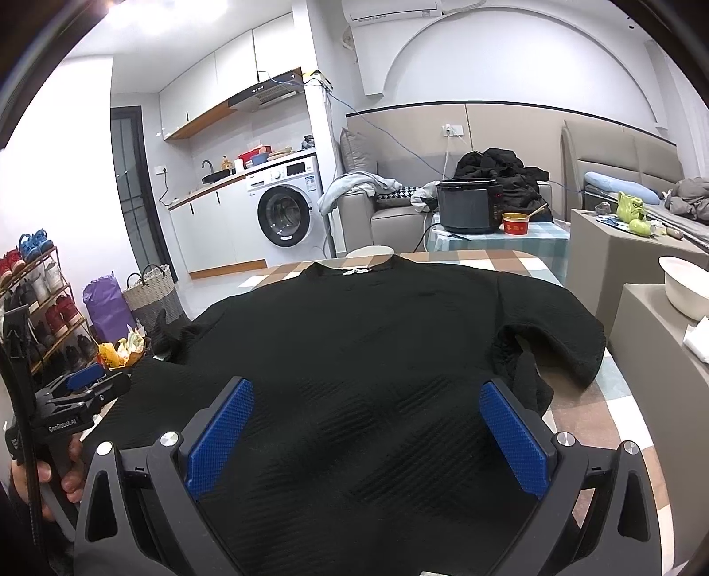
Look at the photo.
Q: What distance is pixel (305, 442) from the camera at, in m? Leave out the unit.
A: 0.191
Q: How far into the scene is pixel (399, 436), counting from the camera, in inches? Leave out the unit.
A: 7.7
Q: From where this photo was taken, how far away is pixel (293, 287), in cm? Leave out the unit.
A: 55.3
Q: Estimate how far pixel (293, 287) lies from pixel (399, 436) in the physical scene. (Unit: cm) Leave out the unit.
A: 42.3
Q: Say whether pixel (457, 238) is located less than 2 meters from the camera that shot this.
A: Yes.
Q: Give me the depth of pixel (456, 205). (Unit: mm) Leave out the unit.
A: 1184
